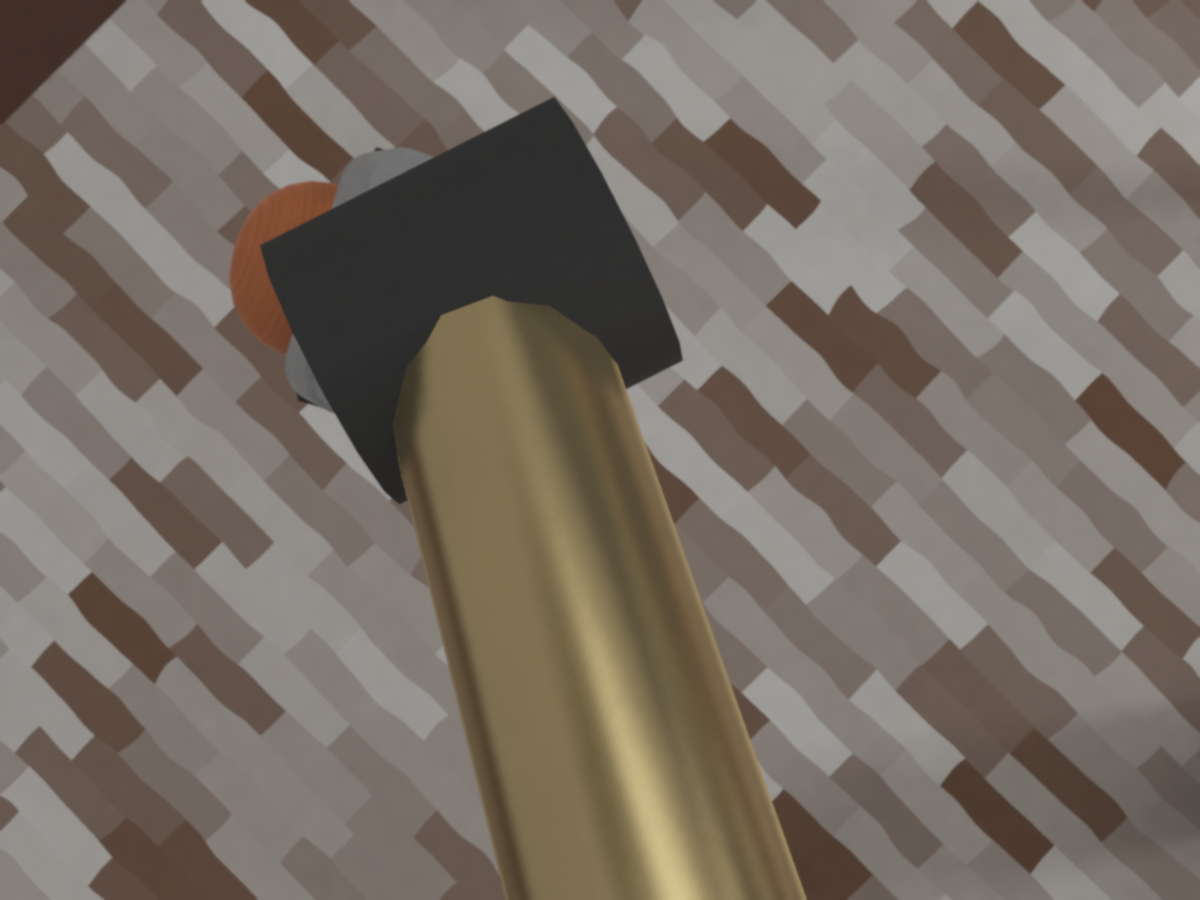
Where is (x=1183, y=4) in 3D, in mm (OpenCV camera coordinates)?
(310, -236, 866)

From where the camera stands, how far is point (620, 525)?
382 millimetres

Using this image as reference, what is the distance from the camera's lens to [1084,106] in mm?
864

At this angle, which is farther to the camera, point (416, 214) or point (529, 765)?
point (416, 214)

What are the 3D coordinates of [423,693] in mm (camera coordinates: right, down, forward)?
(-93, 128, 855)

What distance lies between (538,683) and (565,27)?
0.577 meters

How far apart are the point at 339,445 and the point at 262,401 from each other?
47mm

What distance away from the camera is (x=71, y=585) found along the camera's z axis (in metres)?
0.857

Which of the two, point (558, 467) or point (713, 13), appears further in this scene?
point (713, 13)

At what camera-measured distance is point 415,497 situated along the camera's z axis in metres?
0.409

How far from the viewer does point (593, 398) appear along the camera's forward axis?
40.8 cm

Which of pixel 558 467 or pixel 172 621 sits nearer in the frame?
pixel 558 467

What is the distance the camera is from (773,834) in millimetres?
353

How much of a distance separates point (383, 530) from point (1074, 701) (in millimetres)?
373

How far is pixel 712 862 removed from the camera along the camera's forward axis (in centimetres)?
33.4

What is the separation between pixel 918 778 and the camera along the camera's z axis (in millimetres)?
853

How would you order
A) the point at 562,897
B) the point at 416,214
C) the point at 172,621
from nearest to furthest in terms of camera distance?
1. the point at 562,897
2. the point at 416,214
3. the point at 172,621

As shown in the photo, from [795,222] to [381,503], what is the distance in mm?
264

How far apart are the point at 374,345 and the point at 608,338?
0.061 m

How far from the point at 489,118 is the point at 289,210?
0.859ft

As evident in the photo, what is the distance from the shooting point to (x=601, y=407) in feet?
1.337

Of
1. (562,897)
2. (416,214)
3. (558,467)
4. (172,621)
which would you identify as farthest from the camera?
(172,621)

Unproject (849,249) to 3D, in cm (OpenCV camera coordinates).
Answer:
(13.2, -10.6, 86.2)
